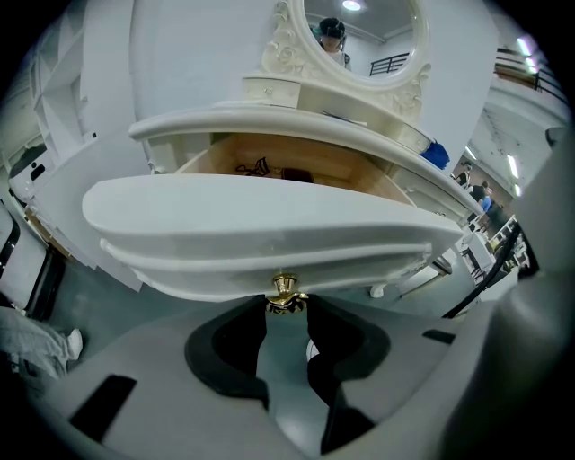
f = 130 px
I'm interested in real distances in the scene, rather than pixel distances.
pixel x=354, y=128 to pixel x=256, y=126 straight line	13 cm
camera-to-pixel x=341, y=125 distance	14 cm
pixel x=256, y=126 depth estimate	14 cm
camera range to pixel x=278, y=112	13 cm
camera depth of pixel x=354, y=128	15 cm
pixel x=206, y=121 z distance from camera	13 cm
